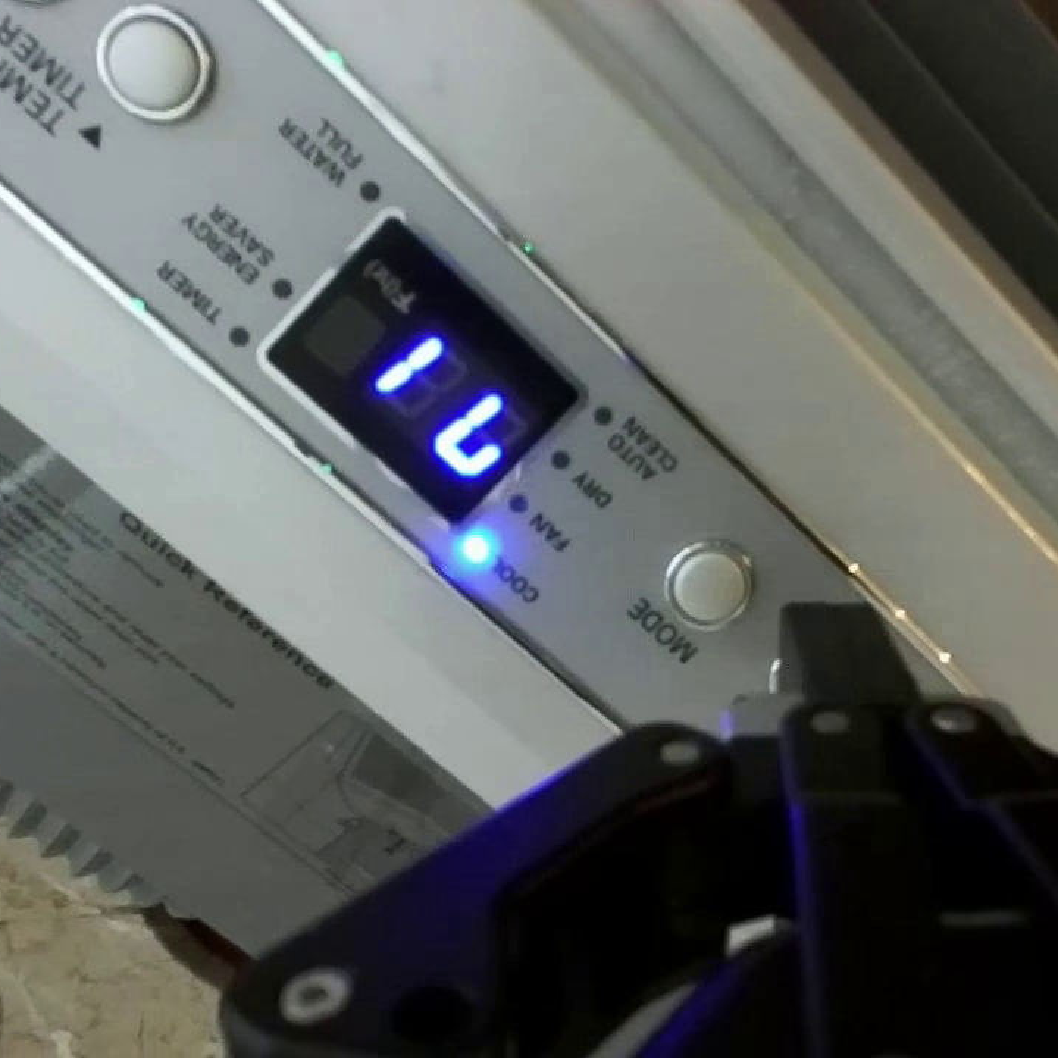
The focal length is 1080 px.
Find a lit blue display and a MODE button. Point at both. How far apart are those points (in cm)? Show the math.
Lit blue display: at (419, 363), depth ≈ 16.8 cm
MODE button: at (710, 587), depth ≈ 17.9 cm
Offset across the image ≈ 5.8 cm
Depth offset = 17.9 - 16.8 = 1.1 cm
Total distance = √(offset across the image² + depth offset²) = √(5.8² + 1.1²) = 5.9 cm
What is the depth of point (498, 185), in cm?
16.3
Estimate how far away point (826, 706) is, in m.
0.132
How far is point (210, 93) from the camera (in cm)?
15.6
